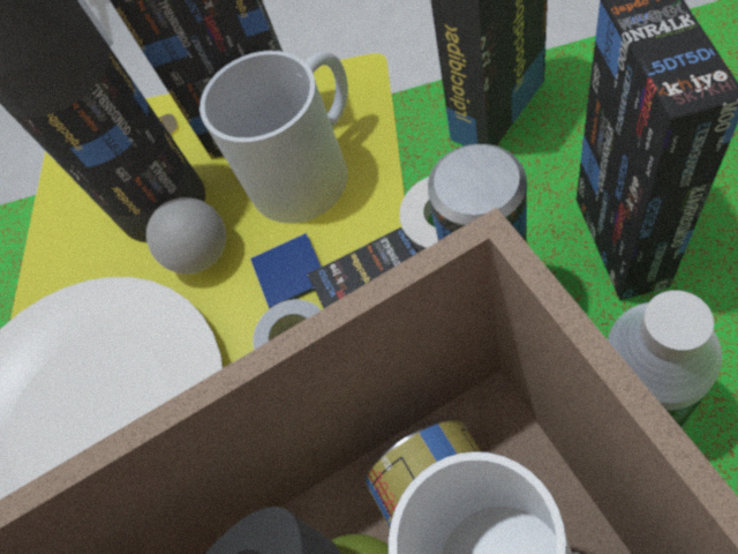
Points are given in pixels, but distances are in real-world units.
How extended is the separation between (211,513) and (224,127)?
271mm

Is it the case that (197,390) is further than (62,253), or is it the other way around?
(62,253)

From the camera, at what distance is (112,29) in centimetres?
222.7

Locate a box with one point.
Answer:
[652, 137]

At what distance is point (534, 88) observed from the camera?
0.54 m

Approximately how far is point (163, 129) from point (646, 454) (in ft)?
1.29

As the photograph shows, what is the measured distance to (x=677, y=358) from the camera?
312mm

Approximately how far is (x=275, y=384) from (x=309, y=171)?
223 mm

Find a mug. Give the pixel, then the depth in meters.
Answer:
(291, 155), 0.466 meters

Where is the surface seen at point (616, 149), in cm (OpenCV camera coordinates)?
(13.9, -7.1, 37.5)

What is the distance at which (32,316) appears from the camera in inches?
20.54

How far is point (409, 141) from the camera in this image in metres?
0.55

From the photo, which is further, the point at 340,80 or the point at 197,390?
the point at 340,80

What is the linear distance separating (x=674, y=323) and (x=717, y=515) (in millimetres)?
103

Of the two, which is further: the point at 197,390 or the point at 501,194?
the point at 501,194

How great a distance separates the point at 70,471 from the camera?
0.28 metres

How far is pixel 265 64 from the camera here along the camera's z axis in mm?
491

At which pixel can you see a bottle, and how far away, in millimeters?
(671,350), 305 millimeters

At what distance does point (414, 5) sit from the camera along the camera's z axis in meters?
2.01

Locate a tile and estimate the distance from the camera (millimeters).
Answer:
[286, 270], 506 millimeters

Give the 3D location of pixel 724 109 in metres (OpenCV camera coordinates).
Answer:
(0.157, -0.074, 0.294)
